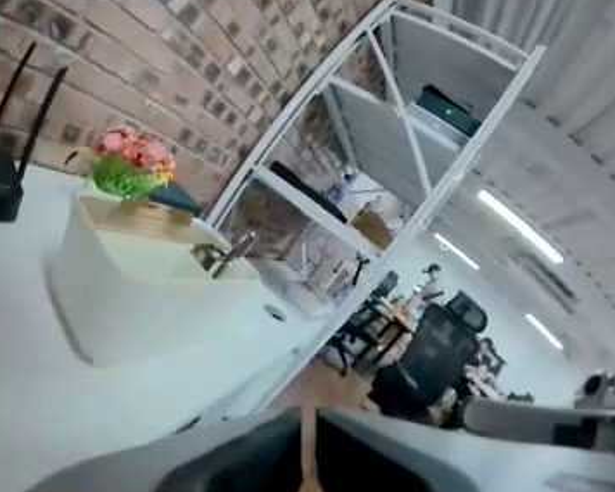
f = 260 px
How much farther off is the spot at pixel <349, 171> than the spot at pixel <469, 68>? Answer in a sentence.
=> Behind the spot at pixel <469, 68>, at a greater camera distance, sits the spot at pixel <349, 171>, by 0.90 m.
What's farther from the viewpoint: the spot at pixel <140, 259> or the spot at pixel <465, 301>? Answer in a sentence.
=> Comparing the spot at pixel <465, 301> and the spot at pixel <140, 259>, the more distant object is the spot at pixel <465, 301>.
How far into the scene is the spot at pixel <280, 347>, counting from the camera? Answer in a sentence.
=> The photo places the spot at pixel <280, 347> at a depth of 0.47 m.
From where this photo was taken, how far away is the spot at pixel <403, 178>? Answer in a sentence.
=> The estimated depth of the spot at pixel <403, 178> from the camera is 1.27 m.
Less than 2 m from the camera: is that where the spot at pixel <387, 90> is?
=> Yep.
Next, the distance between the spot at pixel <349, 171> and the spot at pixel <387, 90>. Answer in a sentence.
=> The direct distance between the spot at pixel <349, 171> and the spot at pixel <387, 90> works out to 0.56 m.
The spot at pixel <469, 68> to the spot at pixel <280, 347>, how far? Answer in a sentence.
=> The distance of the spot at pixel <469, 68> from the spot at pixel <280, 347> is about 1.16 m.
